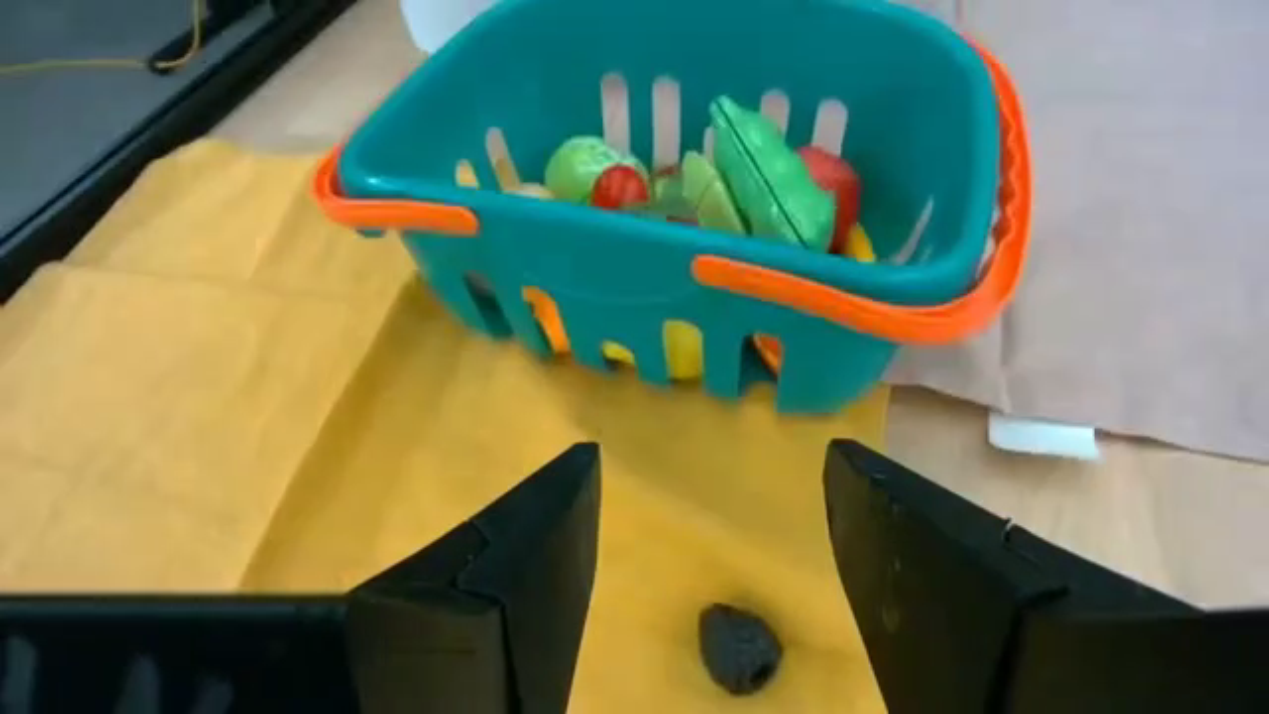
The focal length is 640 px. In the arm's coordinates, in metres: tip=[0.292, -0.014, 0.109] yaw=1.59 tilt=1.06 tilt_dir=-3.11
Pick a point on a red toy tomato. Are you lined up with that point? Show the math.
Red toy tomato: pixel (619, 191)
Spot straight below the gripper: (684, 675)
Gap right in the picture ≈ -0.021 m
Gap up in the picture ≈ 0.180 m
Picture right, in the arm's axes = (cos(yaw), sin(yaw)) = (cos(1.59), sin(1.59)) = (-0.019, 1.000)
Picture up, in the arm's axes = (-sin(yaw), cos(yaw)) = (-1.000, -0.019)
Move = gap right * picture right + gap up * picture up = -0.021 * (-0.019, 1.000) + 0.180 * (-1.000, -0.019) = (-0.180, -0.024) m
New position = tip + move = (0.292, -0.014) + (-0.180, -0.024) = (0.112, -0.038) m
Distance to move = sqrt((-0.180)^2 + (-0.024)^2) = 0.182 m
Lined up (within 0.02 m)? 0.182 >= 0.02, so no
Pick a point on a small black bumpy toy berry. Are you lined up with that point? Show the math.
Small black bumpy toy berry: pixel (742, 651)
Spot straight below the gripper: (684, 675)
Gap right in the picture ≈ 0.017 m
Gap up in the picture ≈ 0.004 m
Picture right, in the arm's axes = (cos(yaw), sin(yaw)) = (cos(1.59), sin(1.59)) = (-0.019, 1.000)
Picture up, in the arm's axes = (-sin(yaw), cos(yaw)) = (-1.000, -0.019)
Move = gap right * picture right + gap up * picture up = 0.017 * (-0.019, 1.000) + 0.004 * (-1.000, -0.019) = (-0.004, 0.017) m
New position = tip + move = (0.292, -0.014) + (-0.004, 0.017) = (0.288, 0.003) m
Distance to move = sqrt((-0.004)^2 + 0.017^2) = 0.017 m
Lined up (within 0.02 m)? 0.017 < 0.02, so yes
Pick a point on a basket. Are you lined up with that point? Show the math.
Basket: pixel (631, 274)
Spot straight below the gripper: (684, 675)
Gap right in the picture ≈ -0.013 m
Gap up in the picture ≈ 0.088 m
Picture right, in the arm's axes = (cos(yaw), sin(yaw)) = (cos(1.59), sin(1.59)) = (-0.019, 1.000)
Picture up, in the arm's axes = (-sin(yaw), cos(yaw)) = (-1.000, -0.019)
Move = gap right * picture right + gap up * picture up = -0.013 * (-0.019, 1.000) + 0.088 * (-1.000, -0.019) = (-0.088, -0.015) m
New position = tip + move = (0.292, -0.014) + (-0.088, -0.015) = (0.204, -0.029) m
Distance to move = sqrt((-0.088)^2 + (-0.015)^2) = 0.089 m
Lined up (within 0.02 m)? 0.089 >= 0.02, so no
